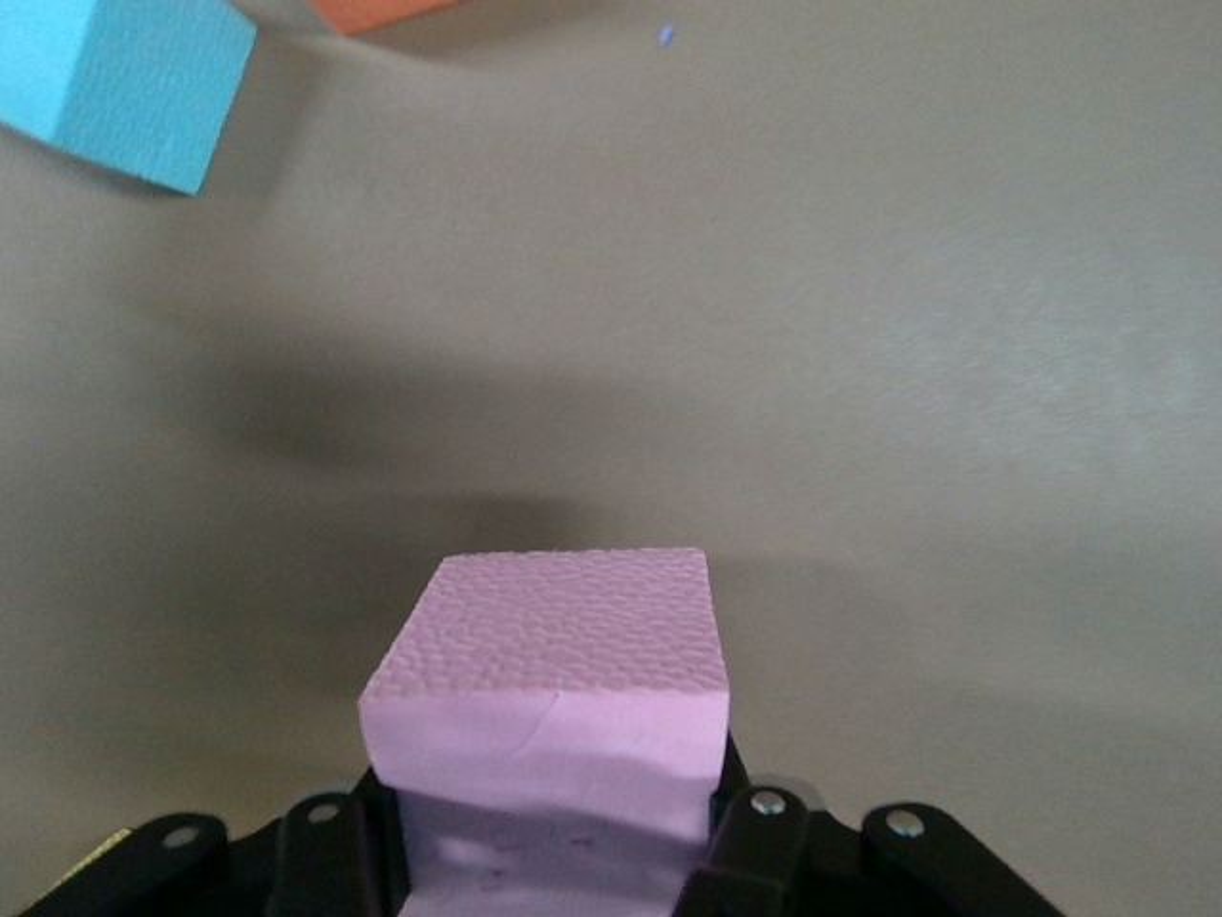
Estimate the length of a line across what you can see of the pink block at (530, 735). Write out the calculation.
Physical size ≈ 5.7 cm
Edges: (366, 740), (727, 730)
Size in pixels = sqrt((727 - 366)^2 + (740 - 730)^2) = 361 px
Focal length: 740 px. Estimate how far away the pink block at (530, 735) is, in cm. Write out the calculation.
Depth = focal length * physical size / size in pixels = 740 * 5.7 / 361 = 11.7 cm
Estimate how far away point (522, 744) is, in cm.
11.6
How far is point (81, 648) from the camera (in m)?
0.28
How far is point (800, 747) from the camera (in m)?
0.25
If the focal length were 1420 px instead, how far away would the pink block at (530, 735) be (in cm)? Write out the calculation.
Depth = focal length * physical size / size in pixels = 1420 * 5.7 / 361 = 22.4 cm
